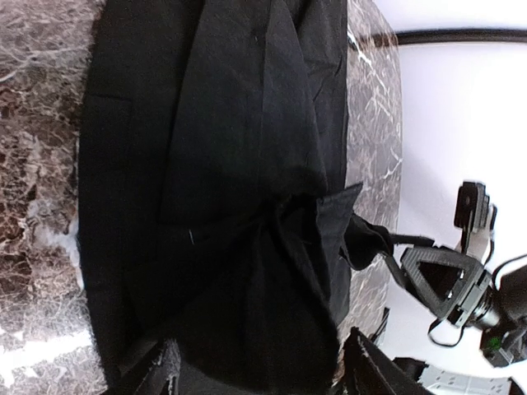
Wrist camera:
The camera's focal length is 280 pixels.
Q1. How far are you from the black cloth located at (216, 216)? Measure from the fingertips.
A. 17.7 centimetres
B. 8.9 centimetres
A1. B. 8.9 centimetres

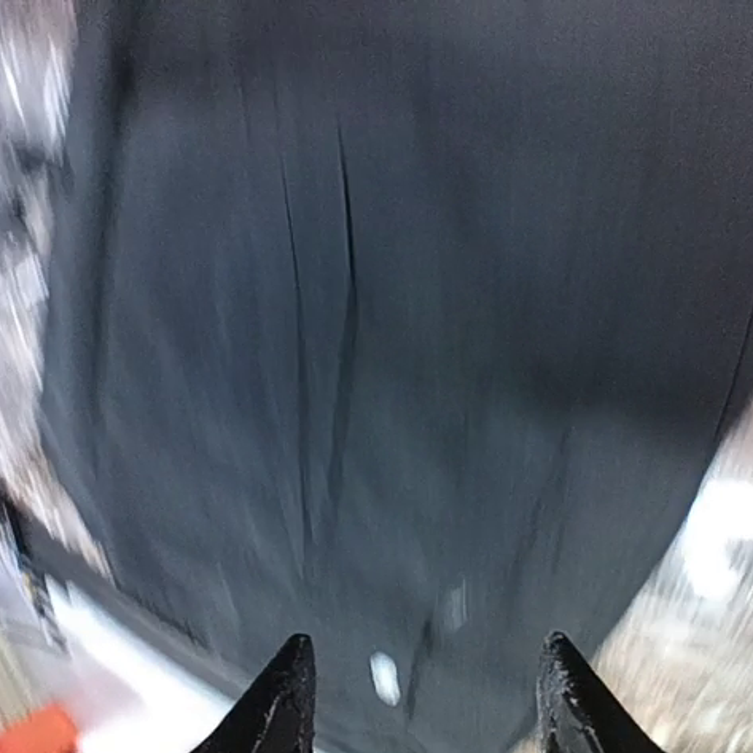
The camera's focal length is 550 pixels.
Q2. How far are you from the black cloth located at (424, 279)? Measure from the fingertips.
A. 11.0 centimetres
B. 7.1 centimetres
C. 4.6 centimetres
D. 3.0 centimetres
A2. A. 11.0 centimetres

